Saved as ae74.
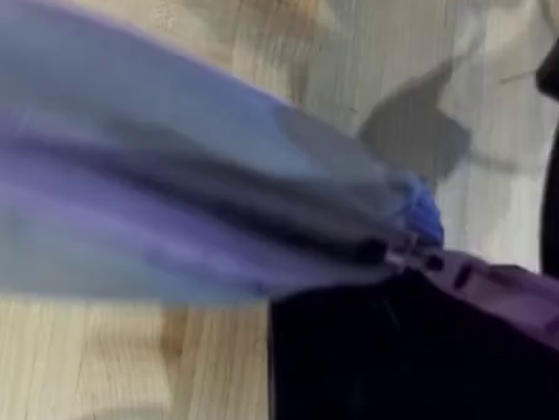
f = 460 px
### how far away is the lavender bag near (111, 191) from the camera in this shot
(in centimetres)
18.2 cm.

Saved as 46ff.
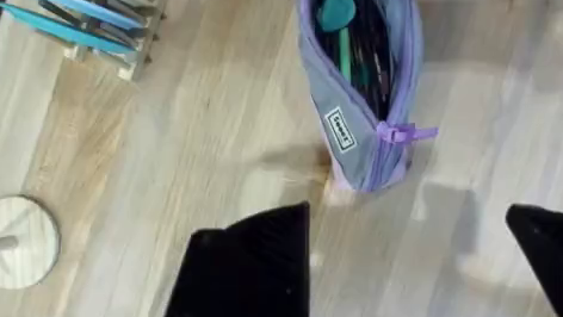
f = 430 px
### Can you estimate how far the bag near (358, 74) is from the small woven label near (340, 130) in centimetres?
6.2 cm.

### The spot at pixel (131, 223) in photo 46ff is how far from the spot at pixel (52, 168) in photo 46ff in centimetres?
11.1 cm.

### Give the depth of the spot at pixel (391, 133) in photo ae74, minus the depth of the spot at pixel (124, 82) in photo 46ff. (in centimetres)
-21.4 cm.

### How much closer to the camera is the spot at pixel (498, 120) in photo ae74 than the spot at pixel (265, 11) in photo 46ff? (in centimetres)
17.1 cm.

